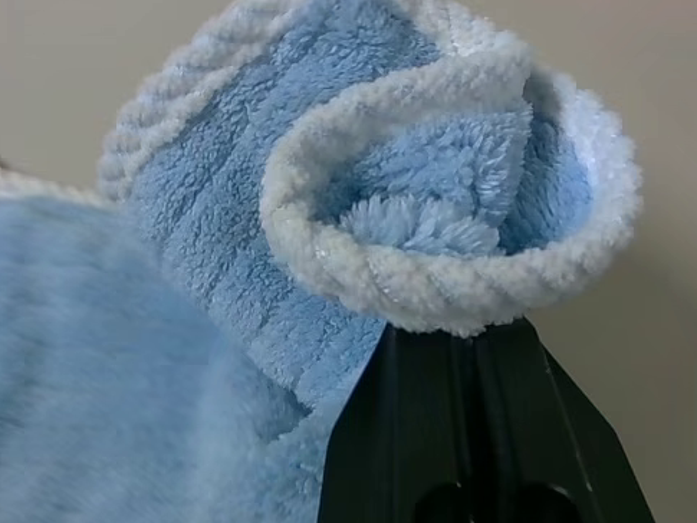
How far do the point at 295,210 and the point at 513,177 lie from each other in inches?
1.23

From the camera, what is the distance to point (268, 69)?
0.097 m

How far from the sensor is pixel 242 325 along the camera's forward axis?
10.2 cm

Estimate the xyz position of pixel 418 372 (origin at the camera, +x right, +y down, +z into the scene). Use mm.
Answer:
(8, 13, 66)

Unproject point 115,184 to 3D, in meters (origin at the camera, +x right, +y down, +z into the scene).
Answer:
(-0.044, -0.014, 0.109)

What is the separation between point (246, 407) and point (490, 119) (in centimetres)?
6.8

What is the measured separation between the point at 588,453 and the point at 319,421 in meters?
0.043

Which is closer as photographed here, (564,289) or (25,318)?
(564,289)

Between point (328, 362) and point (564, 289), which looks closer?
point (564, 289)

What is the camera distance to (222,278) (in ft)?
0.338

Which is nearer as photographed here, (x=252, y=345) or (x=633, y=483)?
(x=633, y=483)

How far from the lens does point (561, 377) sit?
0.067m

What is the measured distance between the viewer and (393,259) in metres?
0.067

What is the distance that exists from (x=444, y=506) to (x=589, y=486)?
16 millimetres

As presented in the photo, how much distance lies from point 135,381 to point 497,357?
90 millimetres

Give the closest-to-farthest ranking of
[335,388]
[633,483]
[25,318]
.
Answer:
[633,483], [335,388], [25,318]

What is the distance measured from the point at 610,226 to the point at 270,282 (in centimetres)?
5.7

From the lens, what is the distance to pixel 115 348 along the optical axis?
0.133 meters

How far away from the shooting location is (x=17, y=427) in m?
0.128

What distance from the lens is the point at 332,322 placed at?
0.096 meters

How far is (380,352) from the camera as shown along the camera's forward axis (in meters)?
0.069

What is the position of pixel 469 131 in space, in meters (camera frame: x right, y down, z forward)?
(0.017, -0.018, 0.077)

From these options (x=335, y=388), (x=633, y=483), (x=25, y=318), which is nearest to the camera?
(x=633, y=483)
